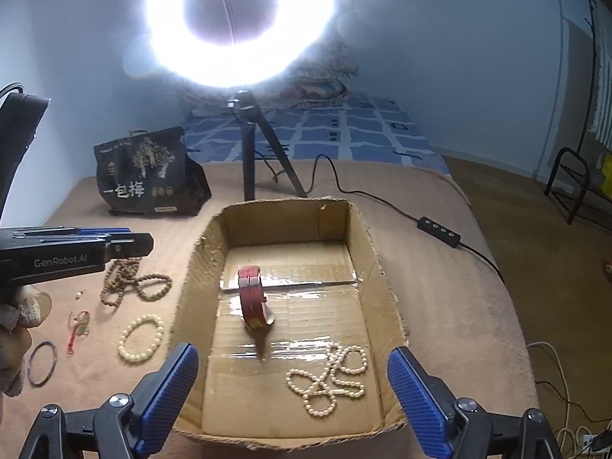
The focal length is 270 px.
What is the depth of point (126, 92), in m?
0.69
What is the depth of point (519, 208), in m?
1.03
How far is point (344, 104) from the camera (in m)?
1.05
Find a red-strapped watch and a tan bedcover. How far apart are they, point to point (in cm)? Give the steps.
Red-strapped watch: at (253, 302), depth ≈ 23.0 cm
Tan bedcover: at (443, 282), depth ≈ 30.0 cm
Difference across the image ≈ 22.1 cm
Depth difference = 30.0 - 23.0 = 7.0 cm
Distance = √(difference across the image² + depth difference²) = √(22.1² + 7.0²) = 23.2 cm
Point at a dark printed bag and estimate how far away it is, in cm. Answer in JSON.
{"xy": [151, 175], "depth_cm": 41.2}
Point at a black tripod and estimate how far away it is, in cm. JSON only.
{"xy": [250, 158], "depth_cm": 37.1}
